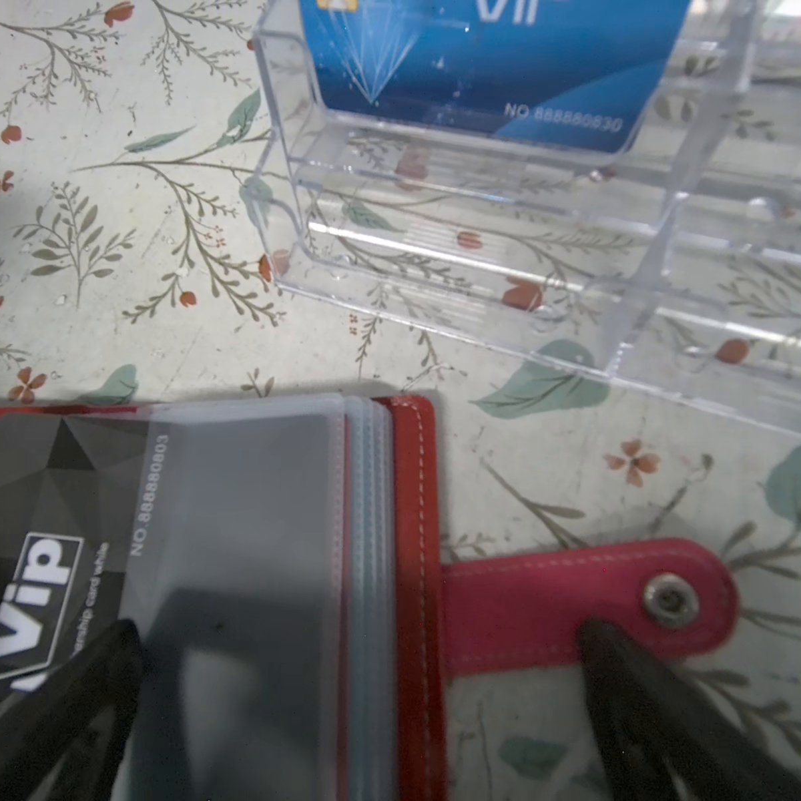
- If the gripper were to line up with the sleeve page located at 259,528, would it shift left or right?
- left
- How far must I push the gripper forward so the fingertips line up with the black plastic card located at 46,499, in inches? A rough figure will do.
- 1 in
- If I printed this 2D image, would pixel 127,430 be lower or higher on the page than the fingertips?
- higher
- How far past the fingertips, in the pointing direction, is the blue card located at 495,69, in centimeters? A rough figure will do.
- 6 cm
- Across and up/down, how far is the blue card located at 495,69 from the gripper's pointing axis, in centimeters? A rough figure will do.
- right 3 cm; up 10 cm
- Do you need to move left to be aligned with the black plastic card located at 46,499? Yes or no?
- yes
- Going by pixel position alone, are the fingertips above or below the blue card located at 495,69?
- below
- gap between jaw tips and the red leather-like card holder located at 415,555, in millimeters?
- 21 mm
